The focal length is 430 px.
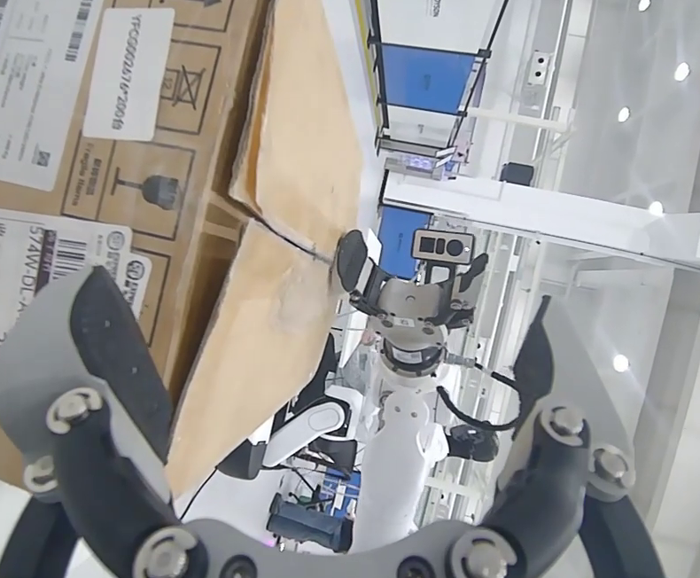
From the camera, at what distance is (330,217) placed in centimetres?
31.2

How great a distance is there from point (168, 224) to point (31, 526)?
93 millimetres

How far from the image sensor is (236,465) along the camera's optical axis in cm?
194.6

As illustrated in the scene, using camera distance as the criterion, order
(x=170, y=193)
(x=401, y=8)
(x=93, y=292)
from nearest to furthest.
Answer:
(x=93, y=292), (x=170, y=193), (x=401, y=8)

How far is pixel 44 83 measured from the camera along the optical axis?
5.71 inches

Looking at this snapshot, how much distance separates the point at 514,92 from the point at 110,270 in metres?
6.413

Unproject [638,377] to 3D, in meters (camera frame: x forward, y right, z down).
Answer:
(5.330, 3.557, 1.094)

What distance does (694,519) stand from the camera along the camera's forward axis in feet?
15.350

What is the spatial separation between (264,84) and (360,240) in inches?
9.75

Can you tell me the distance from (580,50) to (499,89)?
127.5cm

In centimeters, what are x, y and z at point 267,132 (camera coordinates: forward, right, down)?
(16.2, -3.2, -6.1)

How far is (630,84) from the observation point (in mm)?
5555

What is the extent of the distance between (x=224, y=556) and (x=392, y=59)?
449.8 centimetres

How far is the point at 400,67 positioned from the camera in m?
4.045

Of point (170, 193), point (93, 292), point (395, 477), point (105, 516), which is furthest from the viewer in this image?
point (395, 477)

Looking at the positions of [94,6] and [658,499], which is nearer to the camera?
[94,6]

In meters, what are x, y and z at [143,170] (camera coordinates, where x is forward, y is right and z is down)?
(0.139, -0.071, -0.041)

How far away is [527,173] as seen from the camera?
570.1cm

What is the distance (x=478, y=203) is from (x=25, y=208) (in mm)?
5927

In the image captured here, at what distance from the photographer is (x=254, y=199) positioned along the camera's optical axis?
0.542ft

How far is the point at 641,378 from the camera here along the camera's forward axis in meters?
5.276

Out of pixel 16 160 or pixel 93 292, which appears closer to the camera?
pixel 93 292

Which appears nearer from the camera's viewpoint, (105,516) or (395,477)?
(105,516)
